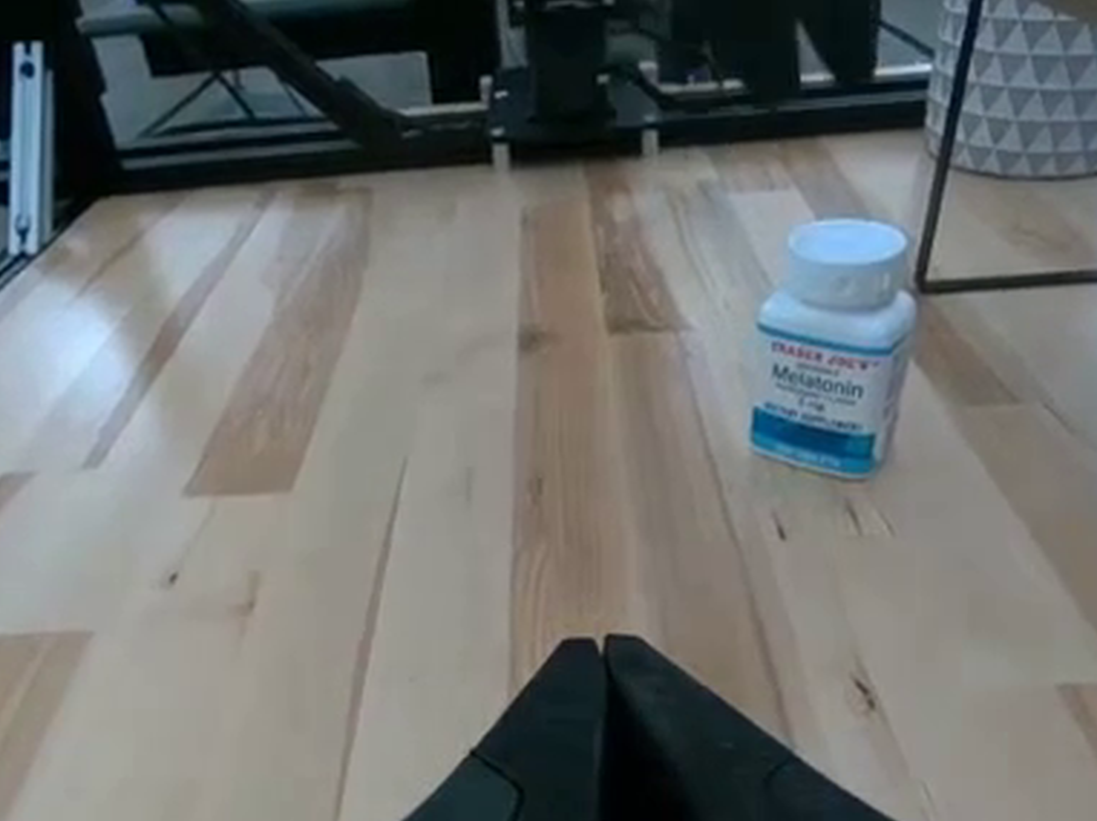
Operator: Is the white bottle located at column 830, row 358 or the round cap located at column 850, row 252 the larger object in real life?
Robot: The white bottle
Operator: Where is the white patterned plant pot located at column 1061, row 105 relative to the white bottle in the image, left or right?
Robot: Right
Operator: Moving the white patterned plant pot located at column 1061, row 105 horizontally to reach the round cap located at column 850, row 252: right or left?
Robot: Left
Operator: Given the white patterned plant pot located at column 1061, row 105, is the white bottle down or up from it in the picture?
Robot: Down
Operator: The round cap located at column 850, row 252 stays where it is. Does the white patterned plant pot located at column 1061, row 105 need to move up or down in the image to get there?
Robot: Down
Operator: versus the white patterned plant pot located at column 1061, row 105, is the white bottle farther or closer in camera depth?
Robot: Closer
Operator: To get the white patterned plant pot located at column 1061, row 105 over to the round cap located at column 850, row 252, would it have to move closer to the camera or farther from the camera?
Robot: Closer
